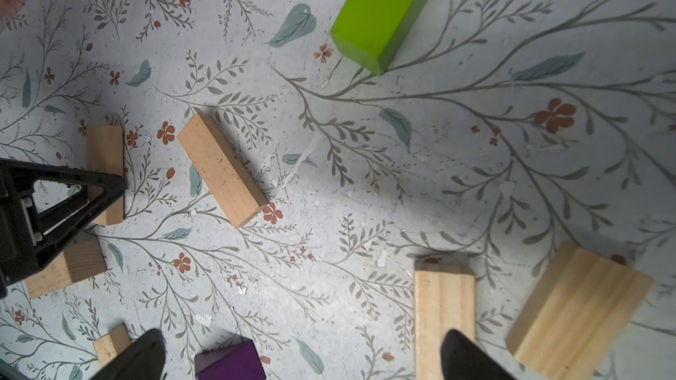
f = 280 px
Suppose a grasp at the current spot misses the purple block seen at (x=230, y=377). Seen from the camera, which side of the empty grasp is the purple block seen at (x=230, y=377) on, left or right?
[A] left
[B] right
A
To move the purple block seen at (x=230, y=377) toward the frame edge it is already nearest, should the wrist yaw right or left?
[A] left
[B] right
B
